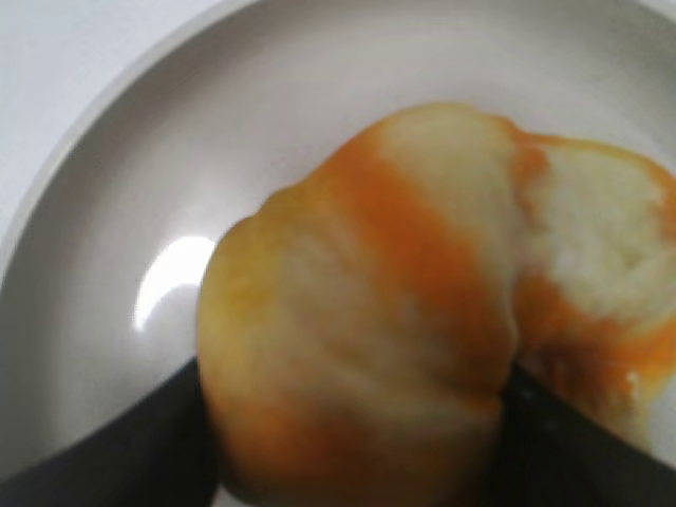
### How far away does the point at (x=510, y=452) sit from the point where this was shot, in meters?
About 0.091 meters.

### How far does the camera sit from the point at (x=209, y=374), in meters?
Around 0.094 meters.

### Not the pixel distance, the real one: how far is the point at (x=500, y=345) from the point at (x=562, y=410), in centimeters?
Estimated: 1.4 centimeters.

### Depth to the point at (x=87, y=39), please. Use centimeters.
The depth is 15.6 centimeters.

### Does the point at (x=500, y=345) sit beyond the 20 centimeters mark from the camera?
no

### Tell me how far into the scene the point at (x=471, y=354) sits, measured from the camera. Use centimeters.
9.1 centimeters, roughly.

